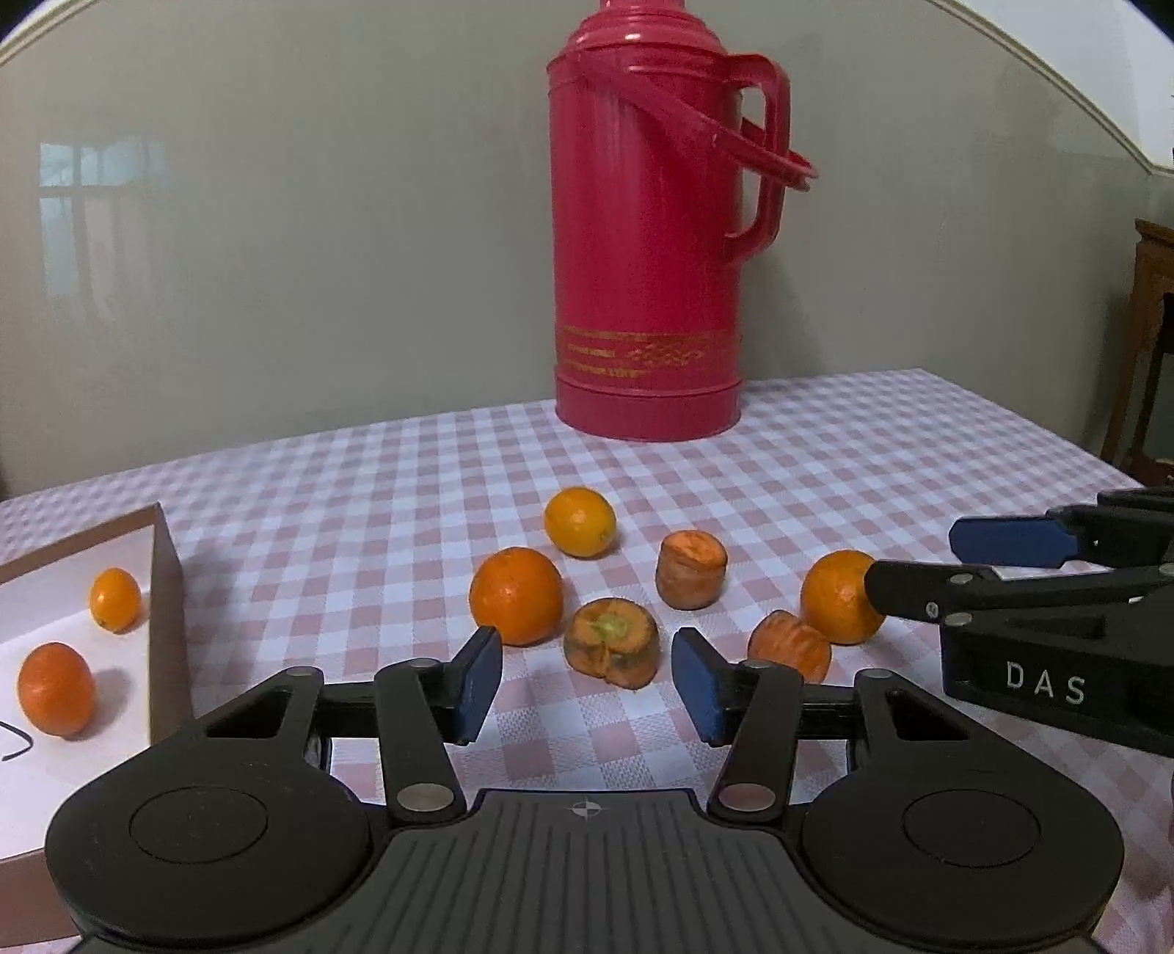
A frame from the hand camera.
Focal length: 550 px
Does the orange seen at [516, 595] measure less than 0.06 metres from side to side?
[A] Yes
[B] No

A

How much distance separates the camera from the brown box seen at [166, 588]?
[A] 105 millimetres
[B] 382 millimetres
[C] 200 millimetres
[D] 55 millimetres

C

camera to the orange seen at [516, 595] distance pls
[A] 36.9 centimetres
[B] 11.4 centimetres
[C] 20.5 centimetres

C

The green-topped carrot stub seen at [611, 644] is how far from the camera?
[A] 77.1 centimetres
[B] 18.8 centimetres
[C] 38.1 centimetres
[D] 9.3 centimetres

B

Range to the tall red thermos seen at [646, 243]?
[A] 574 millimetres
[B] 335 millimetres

B

